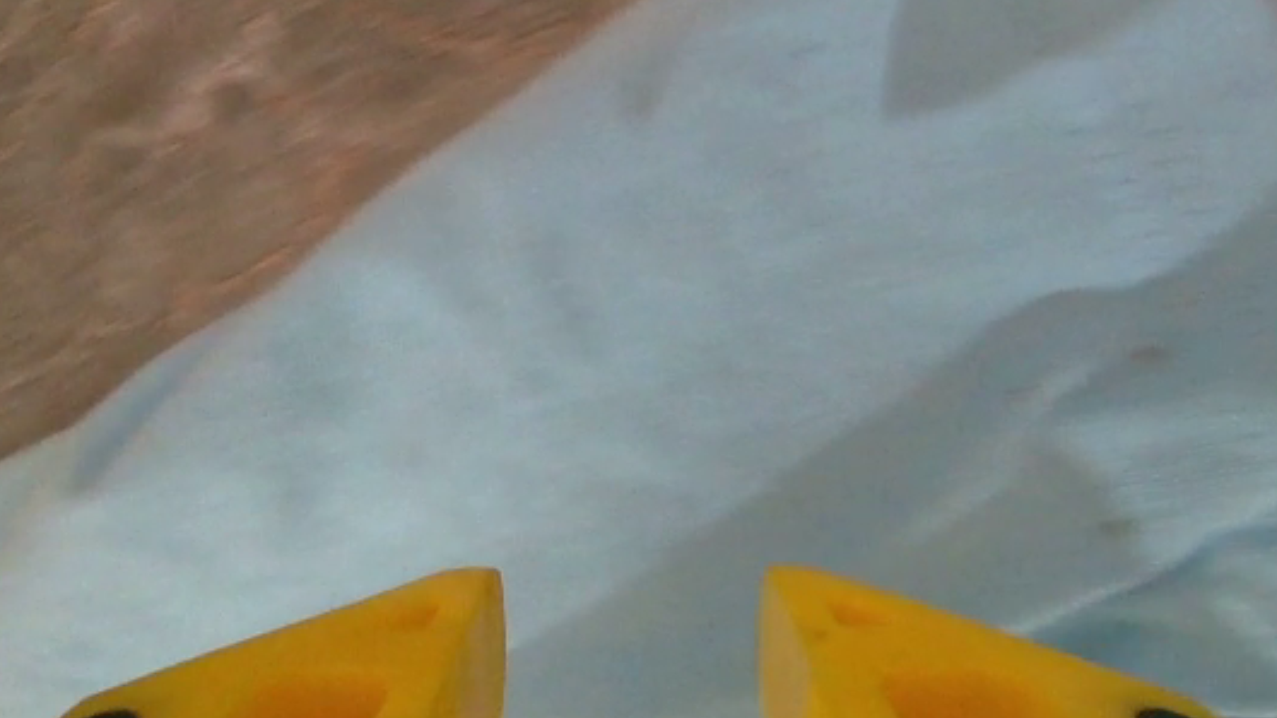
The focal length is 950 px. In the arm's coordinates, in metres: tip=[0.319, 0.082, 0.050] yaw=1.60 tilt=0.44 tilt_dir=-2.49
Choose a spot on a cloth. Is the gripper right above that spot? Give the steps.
Cloth: pixel (933, 256)
Going straight down, the gripper lands at: (701, 488)
Gap right in the picture: about 0.029 m
Gap up in the picture: about 0.032 m
Picture right, in the arm's axes = (cos(yaw), sin(yaw)) = (cos(1.60), sin(1.60)) = (-0.029, 1.000)
Picture up, in the arm's axes = (-sin(yaw), cos(yaw)) = (-1.000, -0.029)
Move = gap right * picture right + gap up * picture up = 0.029 * (-0.029, 1.000) + 0.032 * (-1.000, -0.029) = (-0.033, 0.028) m
Goal = tip + move = (0.319, 0.082) + (-0.033, 0.028) = (0.286, 0.110) m
Length of the move = sqrt((-0.033)^2 + 0.028^2) = 0.043 m
Lined up (within 0.02 m)? 0.043 >= 0.02, so no
